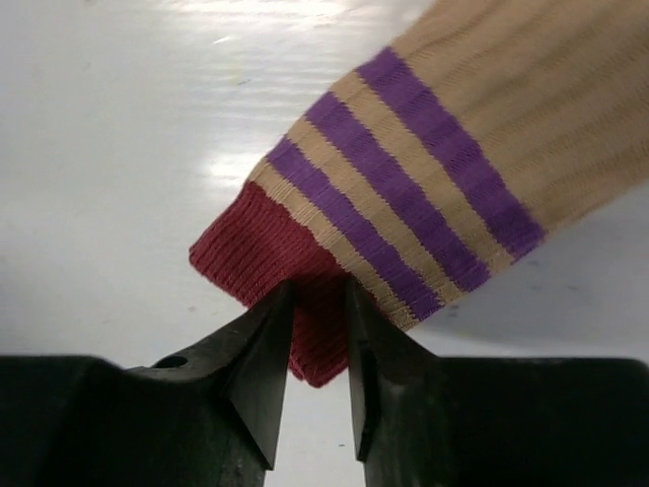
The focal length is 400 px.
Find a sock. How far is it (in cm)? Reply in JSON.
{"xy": [497, 124], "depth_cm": 11.0}
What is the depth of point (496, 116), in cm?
10.9
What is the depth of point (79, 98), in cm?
15.4
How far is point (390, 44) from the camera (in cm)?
11.0
